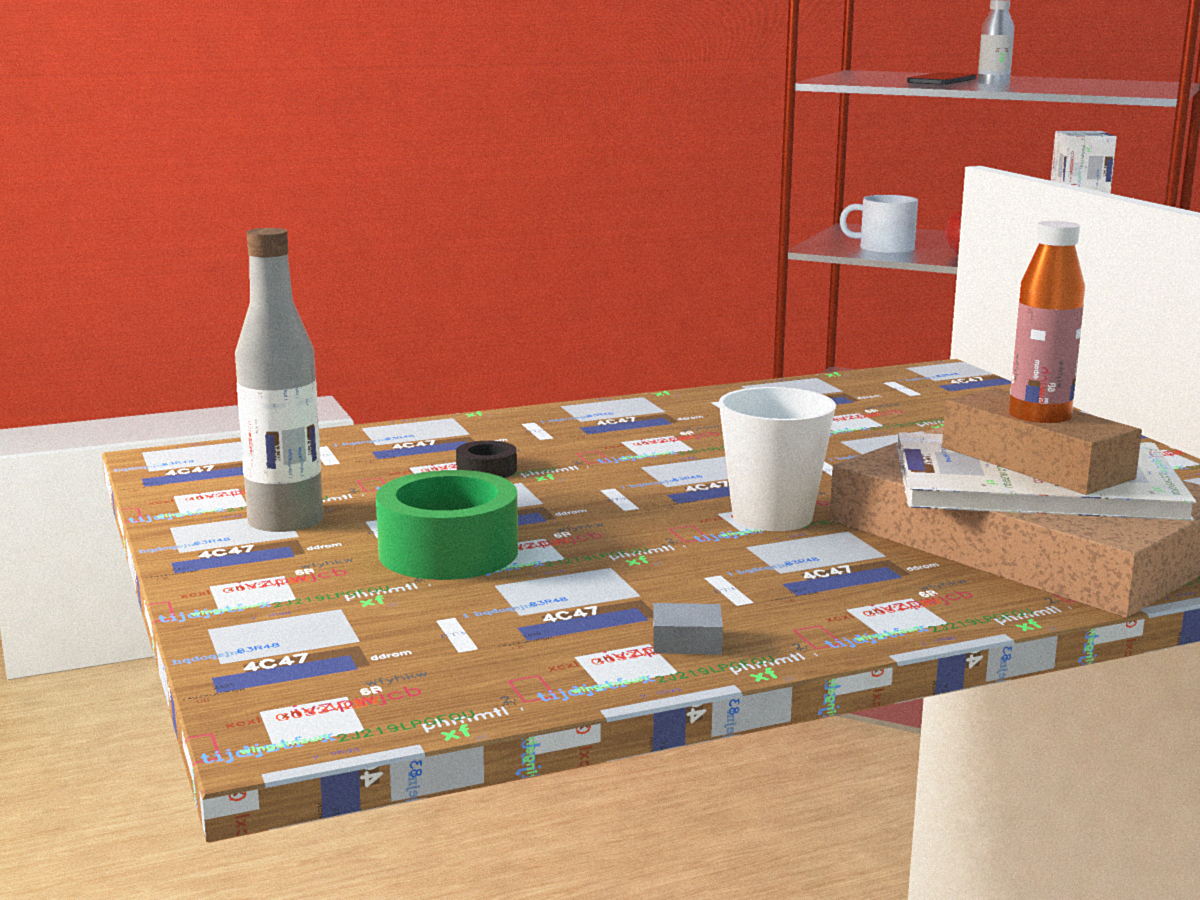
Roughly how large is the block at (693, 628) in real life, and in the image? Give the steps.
Actual span ~ 4.4 cm
Opposite edges: (653, 628), (722, 629)
Span in the image = sqrt((722 - 653)**2 + (629 - 628)**2) = 69 px
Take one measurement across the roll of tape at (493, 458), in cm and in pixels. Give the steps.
Actual span ~ 5.2 cm
Opposite edges: (456, 454), (516, 461)
Span in the image = sqrt((516 - 456)**2 + (461 - 454)**2) = 60 px
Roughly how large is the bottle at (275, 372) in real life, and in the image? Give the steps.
Actual span ~ 23.5 cm
Opposite edges: (267, 228), (285, 531)
Span in the image = sqrt((285 - 267)**2 + (531 - 228)**2) = 304 px
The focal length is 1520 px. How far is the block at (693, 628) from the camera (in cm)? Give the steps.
Distance = focal length * actual span / span in the image = 1520 * 4.4 / 69 = 96.9 cm
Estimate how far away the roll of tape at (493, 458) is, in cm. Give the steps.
Distance = focal length * actual span / span in the image = 1520 * 5.2 / 60 = 131.7 cm
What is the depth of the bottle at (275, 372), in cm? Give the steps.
Distance = focal length * actual span / span in the image = 1520 * 23.5 / 304 = 117.5 cm
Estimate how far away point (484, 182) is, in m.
3.46
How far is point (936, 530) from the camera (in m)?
1.14
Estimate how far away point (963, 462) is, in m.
1.16
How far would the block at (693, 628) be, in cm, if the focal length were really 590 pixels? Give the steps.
Distance = focal length * actual span / span in the image = 590 * 4.4 / 69 = 37.6 cm
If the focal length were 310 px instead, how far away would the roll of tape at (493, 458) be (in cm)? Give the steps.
Distance = focal length * actual span / span in the image = 310 * 5.2 / 60 = 26.9 cm
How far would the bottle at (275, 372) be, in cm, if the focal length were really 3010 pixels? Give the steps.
Distance = focal length * actual span / span in the image = 3010 * 23.5 / 304 = 232.7 cm
